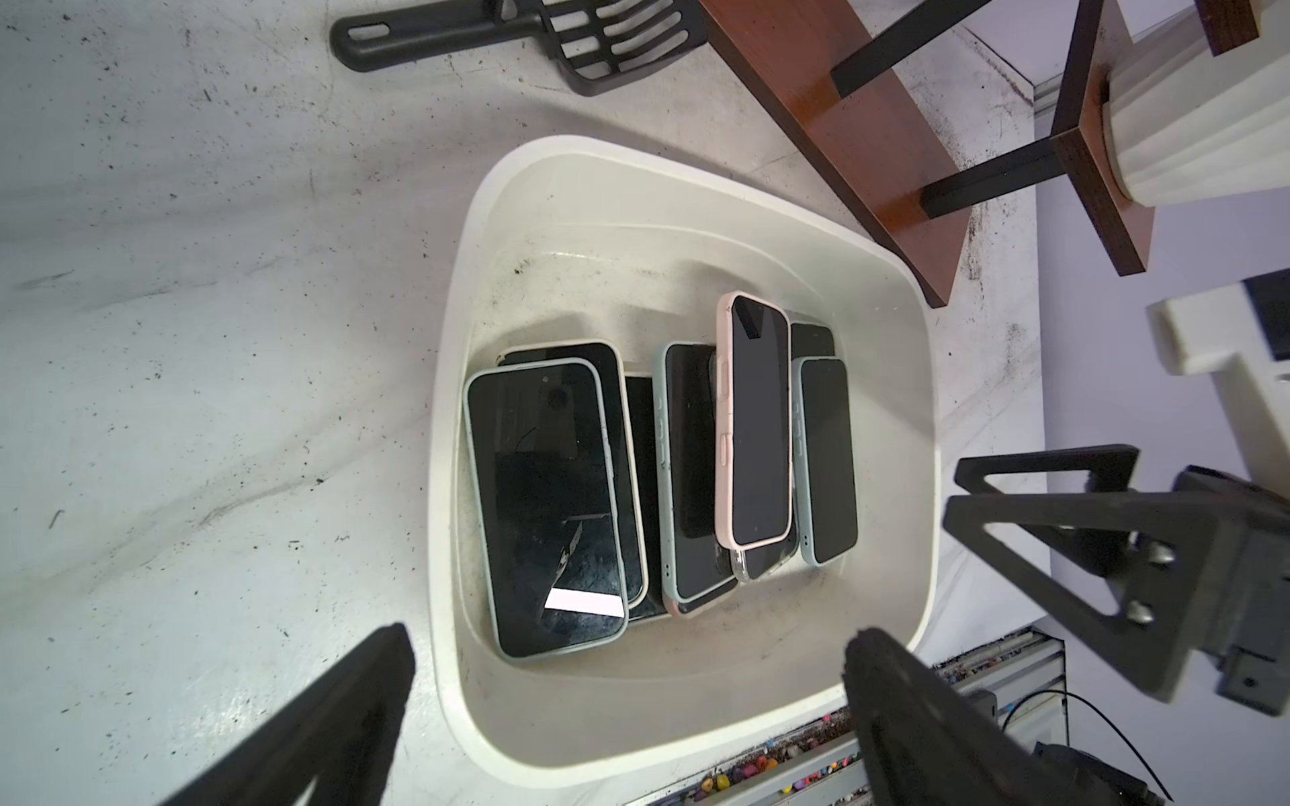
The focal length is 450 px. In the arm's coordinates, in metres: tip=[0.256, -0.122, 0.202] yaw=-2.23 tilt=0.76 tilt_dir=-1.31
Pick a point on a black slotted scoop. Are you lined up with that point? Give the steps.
Black slotted scoop: at (611, 40)
Where the gripper would land if it went straight down: (476, 530)
Offset right in the image ≈ 0.078 m
Offset up in the image ≈ 0.302 m
Image right, in the arm's axes = (cos(yaw), sin(yaw)) = (cos(-2.23), sin(-2.23)) = (-0.612, -0.790)
Image up, in the arm's axes = (-sin(yaw), cos(yaw)) = (0.790, -0.612)
Move = offset right × image right + offset up × image up = 0.078 × (-0.612, -0.790) + 0.302 × (0.790, -0.612) = (0.191, -0.246) m
Target = tip + move = (0.256, -0.122) + (0.191, -0.246) = (0.447, -0.368) m
Distance to move = √(0.191² + (-0.246)²) = 0.311 m
Lined up (within 0.02 m)? 0.311 ≥ 0.02, so no
